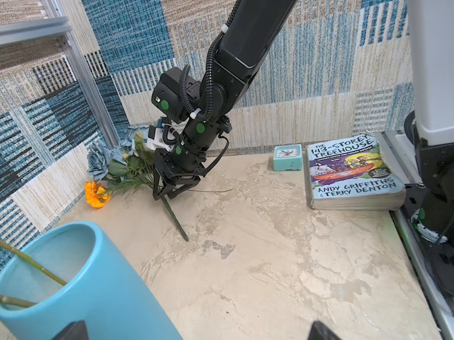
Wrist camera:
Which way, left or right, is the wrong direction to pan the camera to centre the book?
left

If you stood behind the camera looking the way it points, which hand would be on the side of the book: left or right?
right

